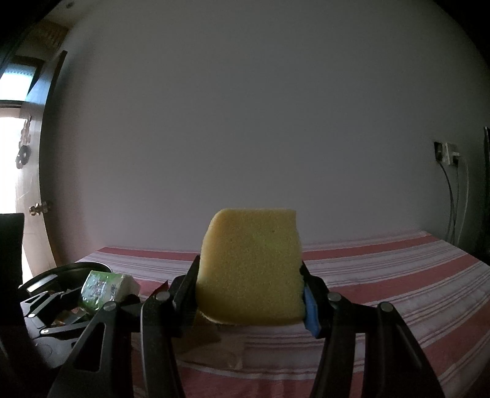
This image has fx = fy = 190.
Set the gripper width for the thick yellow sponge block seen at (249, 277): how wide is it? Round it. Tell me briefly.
I'd put it at 5 cm.
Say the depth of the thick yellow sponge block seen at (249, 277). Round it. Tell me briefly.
I'd say 9 cm.
